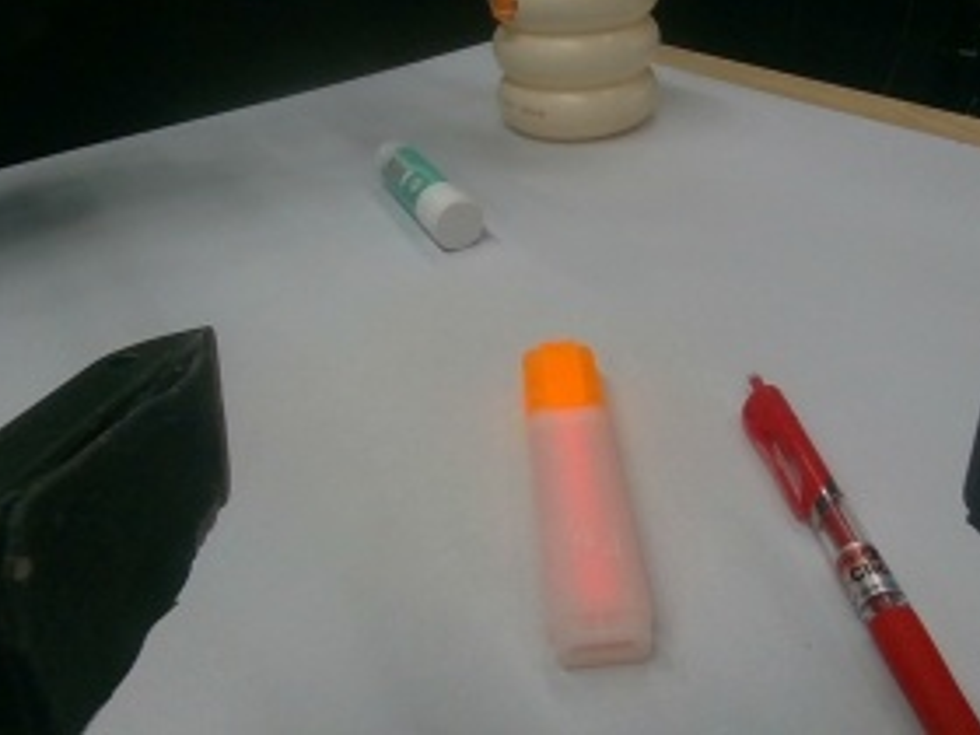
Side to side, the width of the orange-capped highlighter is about 1.0 inches.
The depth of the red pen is 9.3 inches.
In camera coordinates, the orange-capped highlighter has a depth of 7.3 inches.
